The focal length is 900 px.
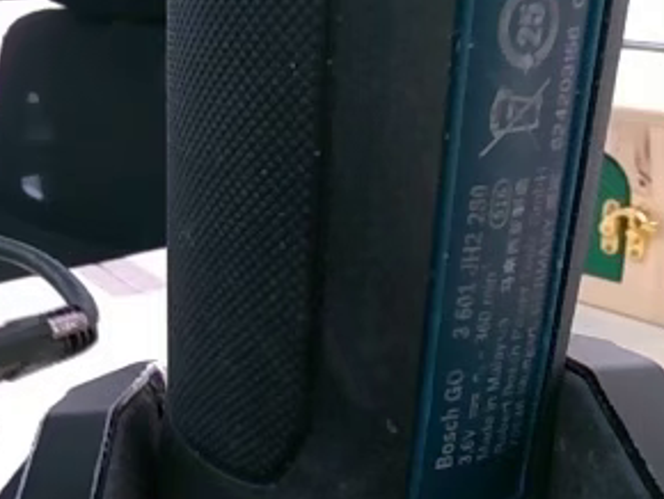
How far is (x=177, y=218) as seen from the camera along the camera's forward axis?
0.076 metres

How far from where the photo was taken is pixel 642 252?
531mm

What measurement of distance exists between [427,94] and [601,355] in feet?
0.118

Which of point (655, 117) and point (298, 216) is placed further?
point (655, 117)

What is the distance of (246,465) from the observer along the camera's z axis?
7.5cm

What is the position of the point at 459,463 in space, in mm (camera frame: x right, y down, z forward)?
(11, 18, 74)

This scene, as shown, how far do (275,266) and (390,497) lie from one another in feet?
0.071

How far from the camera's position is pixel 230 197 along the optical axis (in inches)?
2.79

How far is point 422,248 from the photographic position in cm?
6.8

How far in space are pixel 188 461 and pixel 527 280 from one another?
34 mm

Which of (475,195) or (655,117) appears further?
(655,117)

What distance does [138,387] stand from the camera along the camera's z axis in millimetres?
87

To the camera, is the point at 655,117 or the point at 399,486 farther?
the point at 655,117

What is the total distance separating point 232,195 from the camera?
0.071 metres

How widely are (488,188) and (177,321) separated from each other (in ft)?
0.096

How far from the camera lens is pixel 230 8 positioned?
6.8cm

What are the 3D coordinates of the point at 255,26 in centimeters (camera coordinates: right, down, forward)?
(-0.6, -1.6, 6.7)

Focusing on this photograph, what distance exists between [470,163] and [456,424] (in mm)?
21

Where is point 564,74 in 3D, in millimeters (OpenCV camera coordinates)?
(17, -13, 69)

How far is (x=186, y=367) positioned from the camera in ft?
0.258
